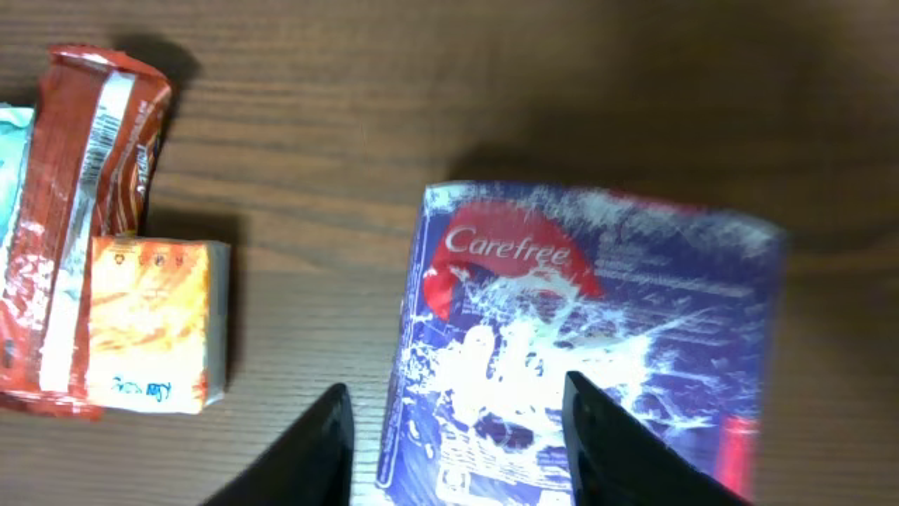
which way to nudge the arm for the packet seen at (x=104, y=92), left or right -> Aligning the TCP with the packet seen at (x=104, y=92) requires a shift to the left.
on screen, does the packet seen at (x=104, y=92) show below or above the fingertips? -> In the picture, the packet seen at (x=104, y=92) is above the fingertips.
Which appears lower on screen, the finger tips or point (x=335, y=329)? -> In the frame, the finger tips appear lower than point (x=335, y=329).
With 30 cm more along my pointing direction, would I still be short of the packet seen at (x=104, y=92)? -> Nope.
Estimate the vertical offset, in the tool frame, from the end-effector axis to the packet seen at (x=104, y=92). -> In the end effector frame, the vertical misalignment between the approach axis and the packet seen at (x=104, y=92) is 5 cm up.
